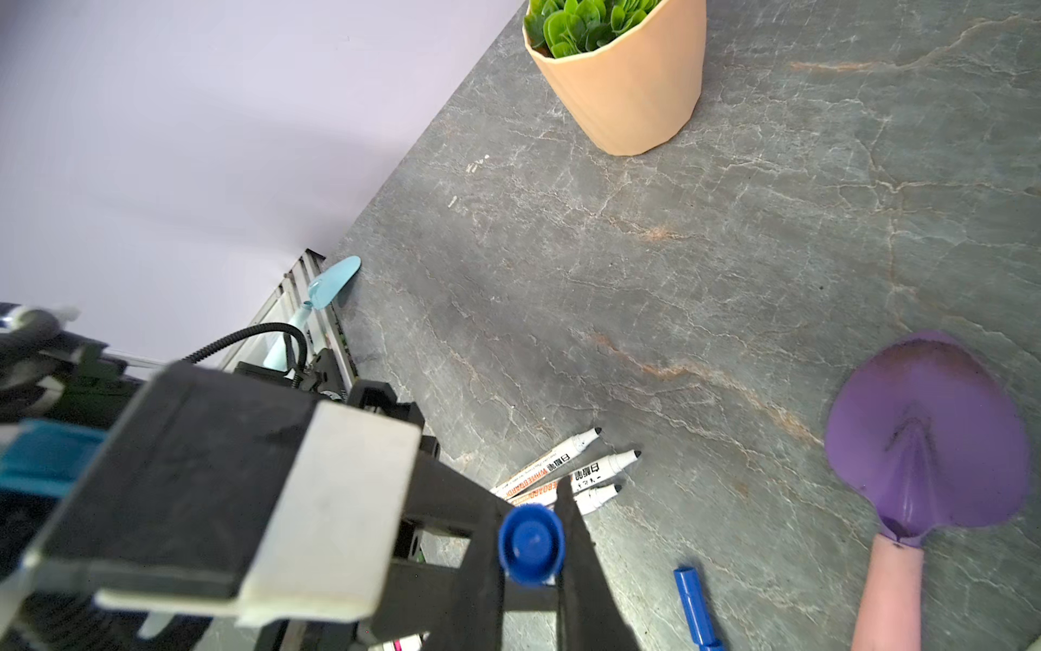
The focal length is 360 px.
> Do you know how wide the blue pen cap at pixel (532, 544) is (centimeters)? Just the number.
1.3
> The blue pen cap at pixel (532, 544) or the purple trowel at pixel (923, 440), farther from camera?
purple trowel
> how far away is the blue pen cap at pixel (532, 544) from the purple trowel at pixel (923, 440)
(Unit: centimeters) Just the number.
22.6
